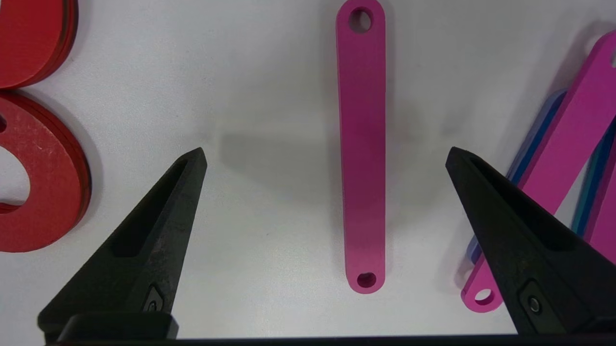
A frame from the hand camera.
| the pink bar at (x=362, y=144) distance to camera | 0.13 meters. |
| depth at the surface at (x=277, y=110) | 0.13 meters. |
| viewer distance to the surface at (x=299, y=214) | 0.14 meters. |
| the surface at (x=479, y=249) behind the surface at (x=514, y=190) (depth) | 0.06 meters. |
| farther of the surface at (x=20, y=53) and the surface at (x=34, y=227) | The surface at (x=34, y=227). |
